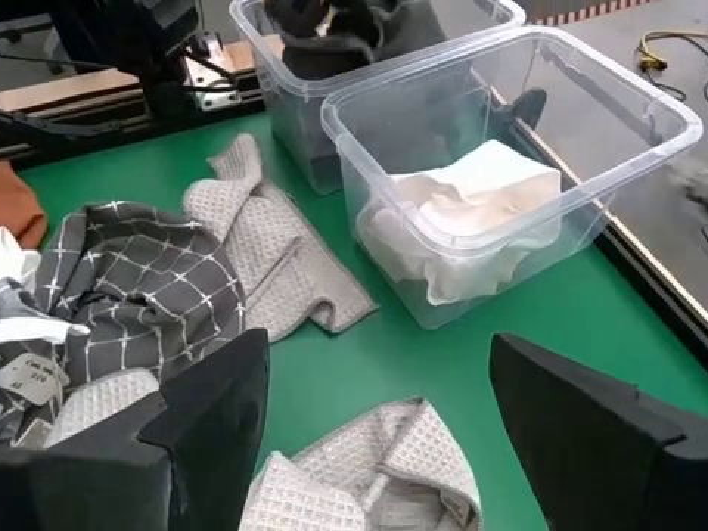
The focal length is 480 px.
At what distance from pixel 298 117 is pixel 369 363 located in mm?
232

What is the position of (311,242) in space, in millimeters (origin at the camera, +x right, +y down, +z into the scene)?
(-41, -22, 465)

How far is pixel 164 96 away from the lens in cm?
55.8

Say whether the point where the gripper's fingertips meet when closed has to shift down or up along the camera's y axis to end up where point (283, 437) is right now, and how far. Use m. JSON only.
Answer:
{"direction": "down", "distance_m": 0.116}

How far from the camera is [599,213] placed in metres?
0.422

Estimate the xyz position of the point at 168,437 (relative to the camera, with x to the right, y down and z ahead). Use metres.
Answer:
(-0.023, 0.021, 0.058)

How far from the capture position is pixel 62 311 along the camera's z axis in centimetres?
40.6

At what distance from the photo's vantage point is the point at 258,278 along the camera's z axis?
43.6 cm

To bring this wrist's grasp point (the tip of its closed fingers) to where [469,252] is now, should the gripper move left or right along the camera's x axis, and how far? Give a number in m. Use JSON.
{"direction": "right", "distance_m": 0.066}

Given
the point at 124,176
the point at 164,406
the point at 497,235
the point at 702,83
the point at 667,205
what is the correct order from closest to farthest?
the point at 164,406
the point at 497,235
the point at 124,176
the point at 667,205
the point at 702,83

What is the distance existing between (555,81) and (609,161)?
0.095 metres

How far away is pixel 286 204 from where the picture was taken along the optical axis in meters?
0.480

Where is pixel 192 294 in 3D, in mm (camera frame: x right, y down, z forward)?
(-134, 24, 392)

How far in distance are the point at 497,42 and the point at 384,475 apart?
38.7cm

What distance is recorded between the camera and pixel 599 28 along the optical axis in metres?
2.388

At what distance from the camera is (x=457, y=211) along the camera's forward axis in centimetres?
36.1

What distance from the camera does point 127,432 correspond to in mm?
59

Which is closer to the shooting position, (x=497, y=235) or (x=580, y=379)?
(x=580, y=379)

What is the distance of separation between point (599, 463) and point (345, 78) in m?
0.388

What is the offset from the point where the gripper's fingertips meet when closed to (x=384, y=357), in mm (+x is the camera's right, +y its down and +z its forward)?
(19, 61, 305)

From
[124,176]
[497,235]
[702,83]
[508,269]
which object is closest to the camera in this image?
[497,235]

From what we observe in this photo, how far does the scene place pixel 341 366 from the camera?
40.9 cm

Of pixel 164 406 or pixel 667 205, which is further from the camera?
pixel 667 205

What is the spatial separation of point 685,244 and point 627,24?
1.429 metres

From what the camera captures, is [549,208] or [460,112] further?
[460,112]

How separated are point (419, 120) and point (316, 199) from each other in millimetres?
137

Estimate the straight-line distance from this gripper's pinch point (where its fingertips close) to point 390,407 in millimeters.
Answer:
289
